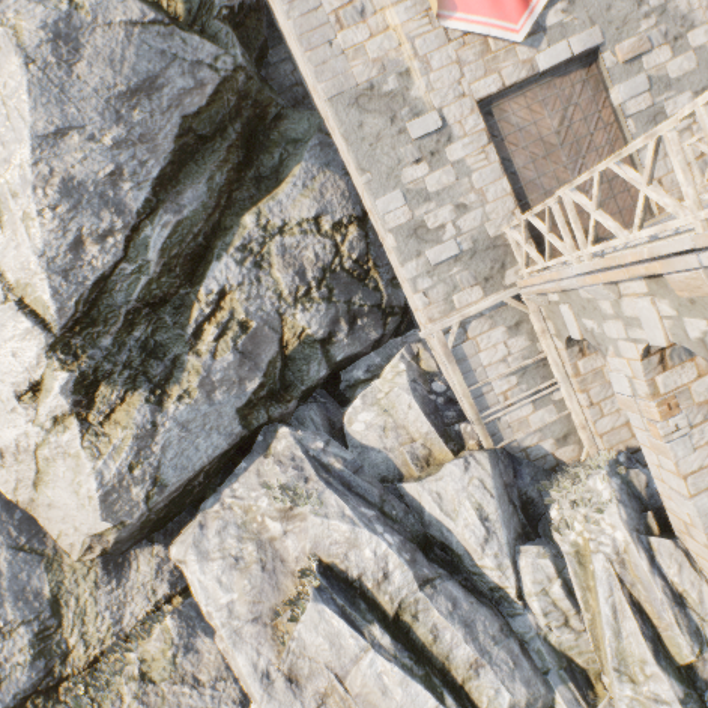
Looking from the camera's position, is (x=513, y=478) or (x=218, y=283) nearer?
(x=513, y=478)

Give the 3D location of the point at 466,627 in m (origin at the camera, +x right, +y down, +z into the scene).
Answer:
(2.21, 5.30, 8.77)

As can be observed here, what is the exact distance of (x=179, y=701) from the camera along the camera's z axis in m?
9.79

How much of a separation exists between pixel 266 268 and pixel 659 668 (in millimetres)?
11408

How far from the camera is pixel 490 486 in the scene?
33.3 feet

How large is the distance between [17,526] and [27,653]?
2986 millimetres

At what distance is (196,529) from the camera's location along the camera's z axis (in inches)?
428

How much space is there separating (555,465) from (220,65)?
1241 cm

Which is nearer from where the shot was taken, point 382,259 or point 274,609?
point 274,609

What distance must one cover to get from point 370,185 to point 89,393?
7.46m

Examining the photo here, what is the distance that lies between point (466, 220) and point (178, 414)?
772cm

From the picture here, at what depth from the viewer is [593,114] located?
1083cm

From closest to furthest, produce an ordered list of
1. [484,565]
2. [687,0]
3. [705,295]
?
1. [705,295]
2. [484,565]
3. [687,0]

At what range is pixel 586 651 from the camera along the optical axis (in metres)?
8.80

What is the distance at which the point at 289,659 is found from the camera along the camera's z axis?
9.20 metres

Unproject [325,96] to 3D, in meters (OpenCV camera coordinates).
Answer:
(-0.52, -5.46, 10.81)

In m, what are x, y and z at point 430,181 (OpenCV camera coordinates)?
(1.78, -3.82, 10.86)

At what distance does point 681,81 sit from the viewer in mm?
10519

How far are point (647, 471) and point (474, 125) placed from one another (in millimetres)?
8842

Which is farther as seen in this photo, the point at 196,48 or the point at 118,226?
the point at 196,48

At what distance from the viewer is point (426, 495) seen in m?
10.3

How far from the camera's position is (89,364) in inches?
421

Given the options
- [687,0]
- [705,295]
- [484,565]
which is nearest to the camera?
[705,295]
